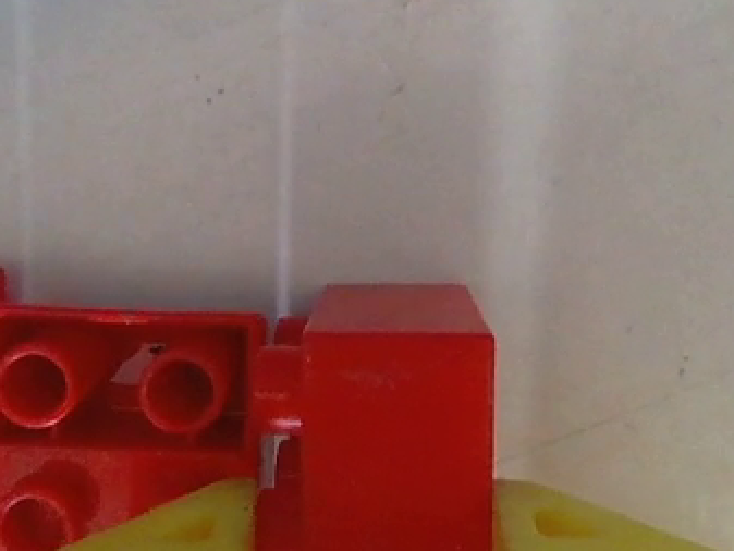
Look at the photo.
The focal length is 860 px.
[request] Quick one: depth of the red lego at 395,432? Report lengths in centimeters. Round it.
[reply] 8 centimeters
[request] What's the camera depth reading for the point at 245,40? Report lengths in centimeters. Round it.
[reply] 11 centimeters
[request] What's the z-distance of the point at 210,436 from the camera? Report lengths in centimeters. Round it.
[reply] 10 centimeters
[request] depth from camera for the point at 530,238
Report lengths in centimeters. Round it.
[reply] 11 centimeters
